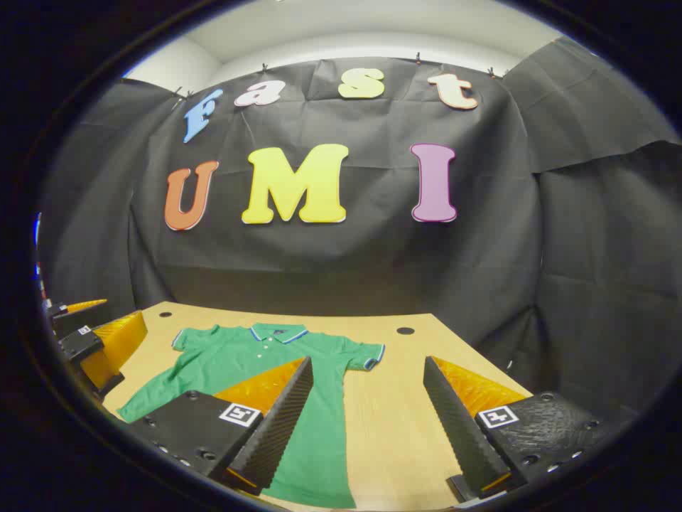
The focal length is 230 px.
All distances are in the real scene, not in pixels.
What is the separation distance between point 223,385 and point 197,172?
0.915 metres

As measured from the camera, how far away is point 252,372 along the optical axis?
1.342ft

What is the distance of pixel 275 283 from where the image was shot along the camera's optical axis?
2.452 ft

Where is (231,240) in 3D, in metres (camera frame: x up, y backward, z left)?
(0.066, -0.748, 0.393)

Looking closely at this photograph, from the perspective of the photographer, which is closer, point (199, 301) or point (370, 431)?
point (370, 431)

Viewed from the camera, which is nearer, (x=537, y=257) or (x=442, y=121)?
(x=537, y=257)

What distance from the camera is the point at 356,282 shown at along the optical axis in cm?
74.2

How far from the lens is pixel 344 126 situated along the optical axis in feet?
2.436

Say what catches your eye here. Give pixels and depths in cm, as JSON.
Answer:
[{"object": "green polo shirt", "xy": [236, 363], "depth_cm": 43.8}, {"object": "tabletop", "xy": [392, 419], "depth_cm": 27.8}]

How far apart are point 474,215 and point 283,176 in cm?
67.9

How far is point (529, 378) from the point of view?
0.508 meters

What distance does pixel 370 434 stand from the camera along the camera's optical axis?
24.5cm

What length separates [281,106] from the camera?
0.763 m

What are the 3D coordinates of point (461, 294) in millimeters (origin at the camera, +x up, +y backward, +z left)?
(-150, -699, -414)

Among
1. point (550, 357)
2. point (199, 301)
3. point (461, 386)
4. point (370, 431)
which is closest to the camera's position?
point (461, 386)

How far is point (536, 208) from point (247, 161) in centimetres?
111.2

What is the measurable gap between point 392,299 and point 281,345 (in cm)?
41.0

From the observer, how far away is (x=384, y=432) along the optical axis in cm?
24.8
